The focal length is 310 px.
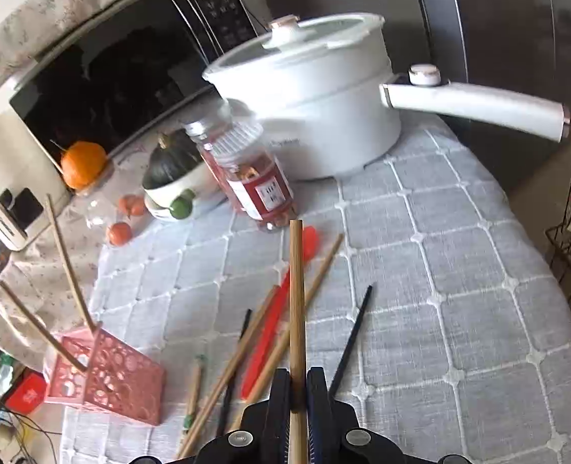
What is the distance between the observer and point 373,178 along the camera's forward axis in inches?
14.51

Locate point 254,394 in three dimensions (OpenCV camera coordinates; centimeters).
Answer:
(-2.7, 13.3, 23.5)

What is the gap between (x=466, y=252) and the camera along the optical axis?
0.255 m

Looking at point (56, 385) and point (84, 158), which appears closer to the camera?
point (56, 385)

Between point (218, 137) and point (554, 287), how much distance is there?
36.3 cm

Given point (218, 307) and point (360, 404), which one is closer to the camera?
point (360, 404)

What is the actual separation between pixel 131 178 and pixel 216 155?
0.268 metres

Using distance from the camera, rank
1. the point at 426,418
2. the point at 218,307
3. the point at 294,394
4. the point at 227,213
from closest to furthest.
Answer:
the point at 294,394, the point at 426,418, the point at 218,307, the point at 227,213

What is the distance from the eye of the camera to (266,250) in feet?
1.156

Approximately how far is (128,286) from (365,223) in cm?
33.3

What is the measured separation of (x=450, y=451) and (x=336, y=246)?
0.218 meters

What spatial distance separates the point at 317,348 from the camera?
250mm

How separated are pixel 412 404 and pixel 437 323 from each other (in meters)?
0.070

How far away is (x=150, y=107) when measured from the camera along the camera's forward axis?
1.707ft

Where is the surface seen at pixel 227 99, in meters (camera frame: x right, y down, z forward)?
(-0.067, -0.156, 0.338)

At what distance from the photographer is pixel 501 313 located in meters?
0.205

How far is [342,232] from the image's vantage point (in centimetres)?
32.8

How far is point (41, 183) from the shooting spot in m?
0.523

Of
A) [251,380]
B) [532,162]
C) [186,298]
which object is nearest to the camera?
[251,380]

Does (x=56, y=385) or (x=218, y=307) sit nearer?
(x=56, y=385)

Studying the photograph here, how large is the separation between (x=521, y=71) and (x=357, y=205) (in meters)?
0.495

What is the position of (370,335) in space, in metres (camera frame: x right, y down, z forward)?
(0.070, 0.083, 0.240)

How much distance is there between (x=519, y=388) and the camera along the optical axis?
0.519ft
